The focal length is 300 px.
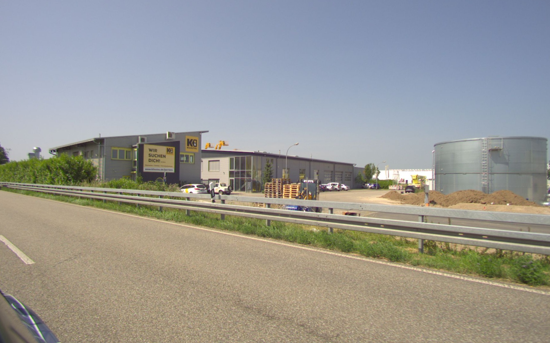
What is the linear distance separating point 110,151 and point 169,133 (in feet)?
23.4

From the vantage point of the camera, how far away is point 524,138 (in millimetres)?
30547

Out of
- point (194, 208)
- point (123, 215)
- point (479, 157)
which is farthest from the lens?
point (479, 157)

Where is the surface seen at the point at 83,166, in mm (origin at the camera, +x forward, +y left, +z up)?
(23724, 15513, 416)

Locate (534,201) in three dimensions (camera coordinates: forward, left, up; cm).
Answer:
(2425, -2055, -231)

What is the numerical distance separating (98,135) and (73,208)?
2066 cm

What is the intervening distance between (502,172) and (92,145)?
4394 centimetres

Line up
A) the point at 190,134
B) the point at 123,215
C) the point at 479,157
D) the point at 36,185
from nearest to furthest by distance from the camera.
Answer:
1. the point at 123,215
2. the point at 36,185
3. the point at 479,157
4. the point at 190,134

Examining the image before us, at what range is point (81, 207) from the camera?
14.9 m

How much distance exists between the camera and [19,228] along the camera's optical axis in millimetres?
8605

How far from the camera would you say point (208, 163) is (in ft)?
180

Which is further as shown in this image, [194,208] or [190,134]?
[190,134]

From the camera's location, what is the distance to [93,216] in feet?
36.1

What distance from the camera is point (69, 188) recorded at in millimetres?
19821

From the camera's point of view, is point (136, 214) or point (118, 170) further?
point (118, 170)

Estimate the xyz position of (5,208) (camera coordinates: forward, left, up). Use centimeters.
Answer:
(1464, 1354, -180)

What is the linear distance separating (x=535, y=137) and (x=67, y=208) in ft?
131

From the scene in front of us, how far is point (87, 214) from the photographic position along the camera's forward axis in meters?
11.9

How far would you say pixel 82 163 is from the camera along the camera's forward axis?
24044 mm

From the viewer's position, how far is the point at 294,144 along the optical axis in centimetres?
4570

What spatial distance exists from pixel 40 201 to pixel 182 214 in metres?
13.4

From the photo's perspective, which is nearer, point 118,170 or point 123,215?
point 123,215

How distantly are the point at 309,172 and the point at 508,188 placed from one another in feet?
121
